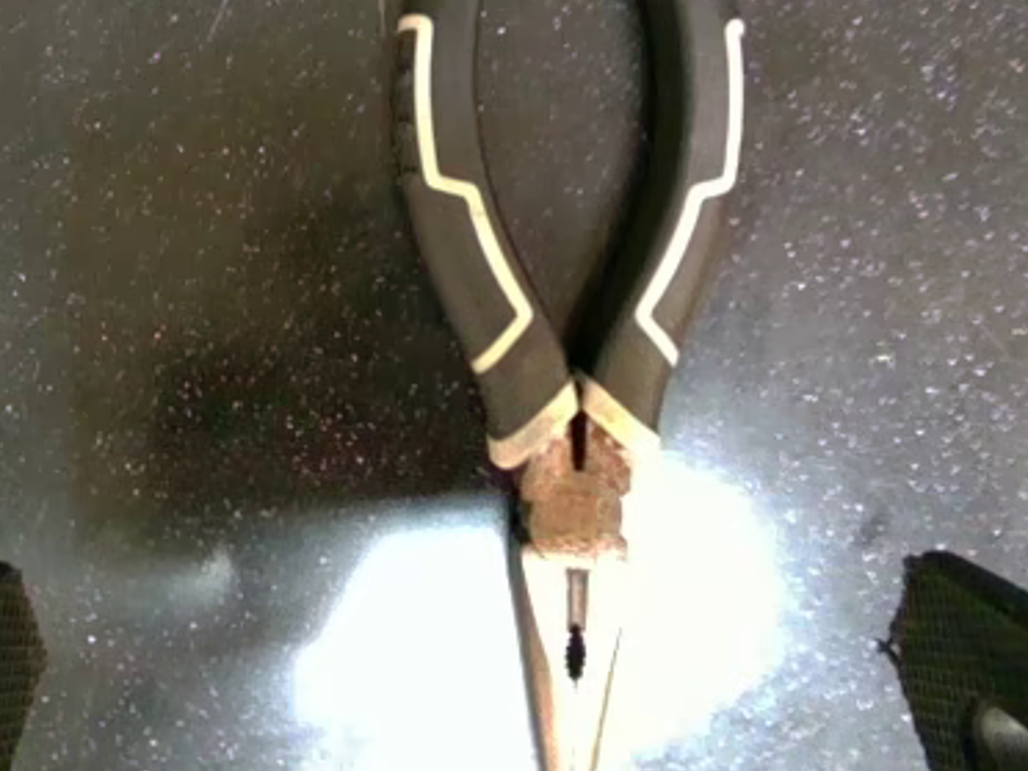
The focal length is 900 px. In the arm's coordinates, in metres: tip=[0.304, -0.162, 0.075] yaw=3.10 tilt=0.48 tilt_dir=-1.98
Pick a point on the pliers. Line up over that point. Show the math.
Pliers: at (570, 421)
Going straight down, the gripper lands at: (404, 487)
Offset right in the picture ≈ 0.025 m
Offset up in the picture ≈ 0.013 m
Picture right, in the arm's axes = (cos(yaw), sin(yaw)) = (cos(3.10), sin(3.10)) = (-0.999, 0.042)
Picture up, in the arm's axes = (-sin(yaw), cos(yaw)) = (-0.042, -0.999)
Move = offset right × picture right + offset up × picture up = 0.025 × (-0.999, 0.042) + 0.013 × (-0.042, -0.999) = (-0.026, -0.012) m
Target = tip + move = (0.304, -0.162) + (-0.026, -0.012) = (0.278, -0.174) m
Length of the move = √((-0.026)² + (-0.012)²) = 0.029 m
Lined up before the move (within 0.02 m)? 0.029 ≥ 0.02, so no
